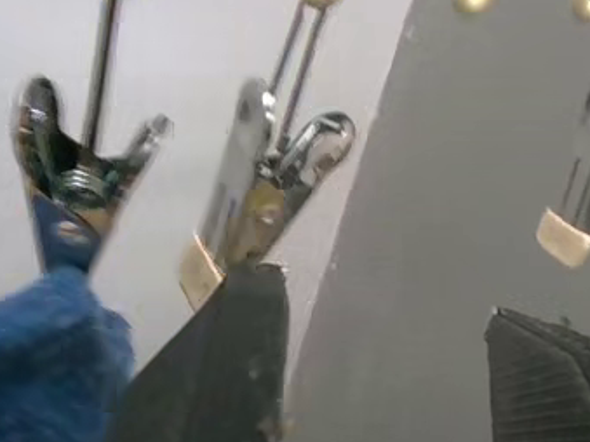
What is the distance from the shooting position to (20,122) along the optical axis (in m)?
0.141

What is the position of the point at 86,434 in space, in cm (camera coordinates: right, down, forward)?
(-3.6, 3.7, 11.9)

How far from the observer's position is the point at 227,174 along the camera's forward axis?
0.561 feet

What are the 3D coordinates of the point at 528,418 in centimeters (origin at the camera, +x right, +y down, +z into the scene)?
(3.0, 2.5, 8.4)

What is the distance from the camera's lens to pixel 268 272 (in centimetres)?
9.7

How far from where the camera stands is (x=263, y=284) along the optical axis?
0.301 ft

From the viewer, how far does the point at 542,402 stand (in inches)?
3.20

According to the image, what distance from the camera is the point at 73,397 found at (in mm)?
118

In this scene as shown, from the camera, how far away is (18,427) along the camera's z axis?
11.6 cm

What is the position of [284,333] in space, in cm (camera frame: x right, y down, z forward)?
(-0.1, 1.3, 8.1)

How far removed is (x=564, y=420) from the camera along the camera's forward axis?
0.247 feet

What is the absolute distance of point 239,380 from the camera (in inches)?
2.79
